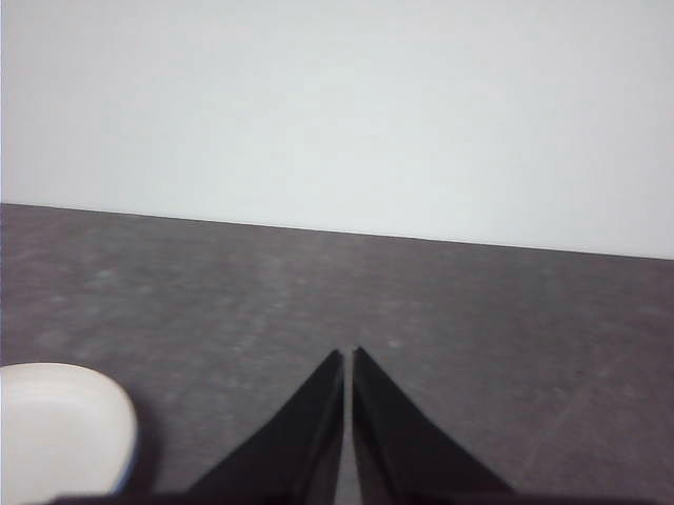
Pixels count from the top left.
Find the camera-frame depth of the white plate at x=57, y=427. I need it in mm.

402

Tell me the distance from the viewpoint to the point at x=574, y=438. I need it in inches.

16.0

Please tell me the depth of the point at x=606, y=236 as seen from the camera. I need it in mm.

709

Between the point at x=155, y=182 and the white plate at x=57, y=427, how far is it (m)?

0.493

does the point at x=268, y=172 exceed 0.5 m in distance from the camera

yes

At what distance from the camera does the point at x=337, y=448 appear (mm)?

107

